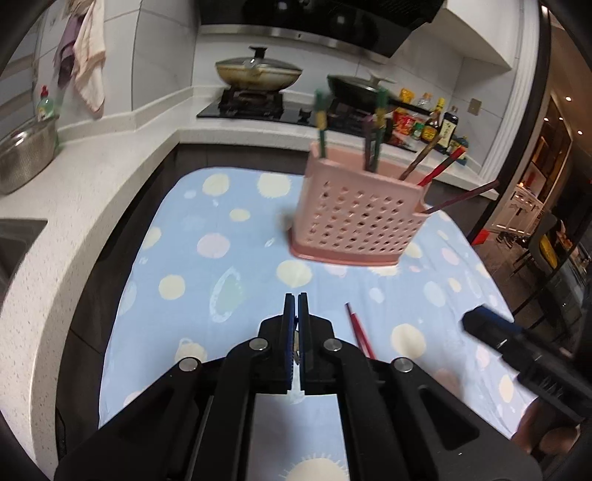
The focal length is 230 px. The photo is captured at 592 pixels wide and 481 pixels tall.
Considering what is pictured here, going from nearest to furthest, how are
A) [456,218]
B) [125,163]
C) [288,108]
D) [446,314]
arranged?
1. [446,314]
2. [125,163]
3. [288,108]
4. [456,218]

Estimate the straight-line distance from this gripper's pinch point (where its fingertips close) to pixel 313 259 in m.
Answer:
0.186

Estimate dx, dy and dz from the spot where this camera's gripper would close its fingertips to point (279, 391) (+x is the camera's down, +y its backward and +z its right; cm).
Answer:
(1.7, 6.5, -0.6)

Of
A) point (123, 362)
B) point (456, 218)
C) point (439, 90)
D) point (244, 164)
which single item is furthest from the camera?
point (439, 90)

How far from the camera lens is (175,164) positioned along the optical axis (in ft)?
1.737

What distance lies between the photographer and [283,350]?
0.255ft

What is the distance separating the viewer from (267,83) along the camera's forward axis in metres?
0.605

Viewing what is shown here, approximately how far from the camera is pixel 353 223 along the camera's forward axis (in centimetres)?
27.6

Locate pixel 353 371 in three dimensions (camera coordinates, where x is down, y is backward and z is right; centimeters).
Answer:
(4.2, -6.2, 1.8)

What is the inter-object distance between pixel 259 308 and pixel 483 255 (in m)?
2.719

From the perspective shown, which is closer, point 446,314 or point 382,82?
point 446,314

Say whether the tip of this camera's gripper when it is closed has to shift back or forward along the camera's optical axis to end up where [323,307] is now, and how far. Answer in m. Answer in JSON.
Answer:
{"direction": "forward", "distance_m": 0.133}

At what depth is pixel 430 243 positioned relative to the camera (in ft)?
1.366

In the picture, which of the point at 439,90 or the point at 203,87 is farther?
the point at 439,90

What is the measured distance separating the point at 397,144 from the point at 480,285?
0.564m

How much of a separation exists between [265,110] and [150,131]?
15.31 inches

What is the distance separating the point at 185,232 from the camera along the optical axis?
0.991ft

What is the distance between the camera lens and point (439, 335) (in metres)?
0.256

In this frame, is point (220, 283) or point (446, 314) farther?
point (446, 314)

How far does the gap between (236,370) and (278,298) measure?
0.198 meters

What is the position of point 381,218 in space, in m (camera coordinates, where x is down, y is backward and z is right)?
(-0.028, -0.273, 0.107)

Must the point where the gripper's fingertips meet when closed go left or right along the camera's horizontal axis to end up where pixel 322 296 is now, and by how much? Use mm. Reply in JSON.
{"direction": "right", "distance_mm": 33}

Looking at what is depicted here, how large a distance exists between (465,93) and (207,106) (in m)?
1.376

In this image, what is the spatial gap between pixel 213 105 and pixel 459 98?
4.388 ft

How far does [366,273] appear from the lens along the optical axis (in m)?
0.320

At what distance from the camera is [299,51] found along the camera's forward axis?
0.790 m

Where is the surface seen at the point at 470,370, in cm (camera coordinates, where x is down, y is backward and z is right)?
(18.6, -21.2, 24.9)
